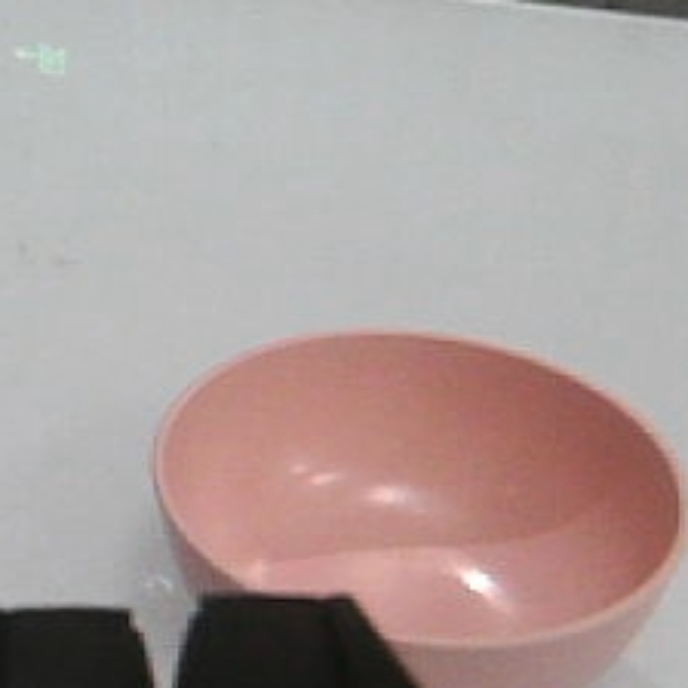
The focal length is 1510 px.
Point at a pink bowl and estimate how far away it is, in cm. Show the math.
Location: (449, 483)
Opposite edges: (198, 384), (643, 620)
Apparent span = √((643 - 198)² + (620 - 384)²) = 504 px
Real span ≈ 13.4 cm
Depth = focal length × real span / apparent span = 1510 × 13.4 / 504 = 40.1 cm
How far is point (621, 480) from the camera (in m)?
0.409
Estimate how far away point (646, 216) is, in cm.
64.8
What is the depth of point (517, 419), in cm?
43.7
